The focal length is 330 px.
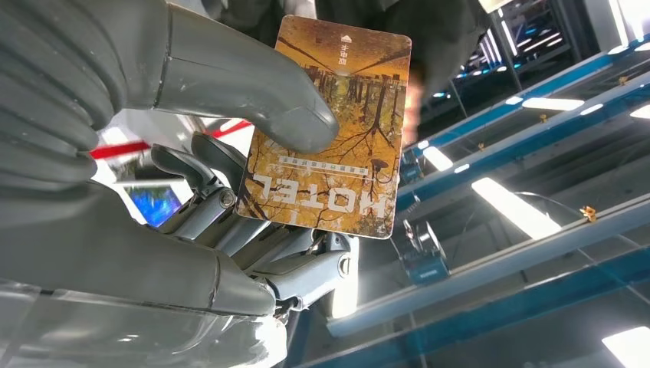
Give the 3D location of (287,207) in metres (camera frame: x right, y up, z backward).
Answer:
(-0.013, -0.007, -0.121)

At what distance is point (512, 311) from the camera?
1975 mm

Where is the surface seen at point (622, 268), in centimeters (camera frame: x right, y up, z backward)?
(163.2, -44.1, -178.6)

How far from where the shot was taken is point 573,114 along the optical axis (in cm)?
326.7

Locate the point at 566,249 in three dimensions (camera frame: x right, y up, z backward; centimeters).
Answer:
(152.6, -38.8, -206.0)

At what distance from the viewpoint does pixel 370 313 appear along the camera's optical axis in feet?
8.25

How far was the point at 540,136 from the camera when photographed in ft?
11.08

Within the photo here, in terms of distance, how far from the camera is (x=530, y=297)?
1.93 metres

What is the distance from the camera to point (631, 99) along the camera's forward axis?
3.12 metres

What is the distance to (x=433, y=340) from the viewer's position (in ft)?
7.04

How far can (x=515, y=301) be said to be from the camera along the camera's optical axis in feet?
6.41

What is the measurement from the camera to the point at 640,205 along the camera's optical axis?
191.7 cm
